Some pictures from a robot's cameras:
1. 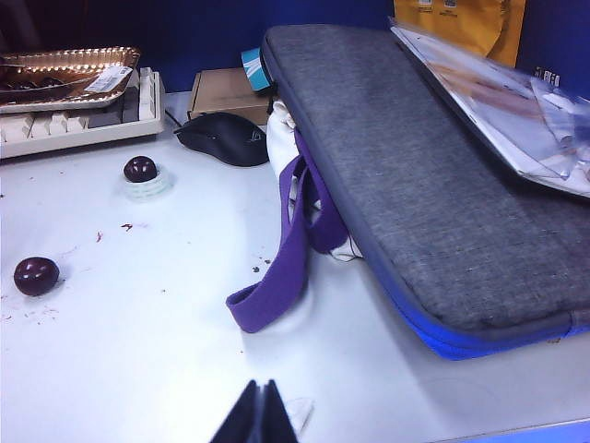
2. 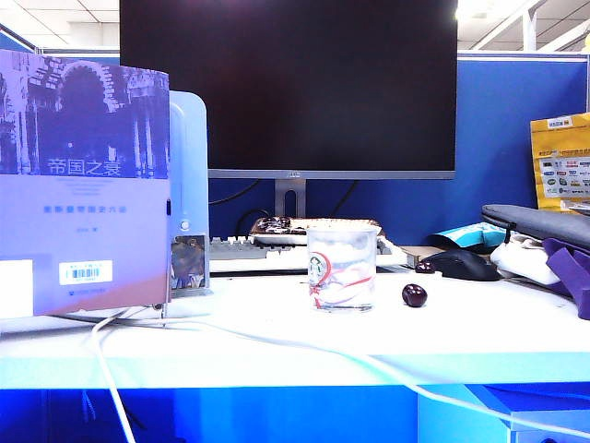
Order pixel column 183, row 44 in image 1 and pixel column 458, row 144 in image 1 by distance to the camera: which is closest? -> pixel column 458, row 144 in image 1
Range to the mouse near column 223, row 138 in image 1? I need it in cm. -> 46.3 centimetres
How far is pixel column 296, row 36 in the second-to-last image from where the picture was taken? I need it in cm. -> 44.9 centimetres
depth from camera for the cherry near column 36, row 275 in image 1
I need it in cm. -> 30.7 centimetres
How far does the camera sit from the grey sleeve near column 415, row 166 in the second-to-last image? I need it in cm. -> 29.7 centimetres
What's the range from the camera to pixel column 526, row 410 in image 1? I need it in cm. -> 22.3 centimetres
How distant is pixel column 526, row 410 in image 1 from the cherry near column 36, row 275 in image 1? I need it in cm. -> 32.8 centimetres
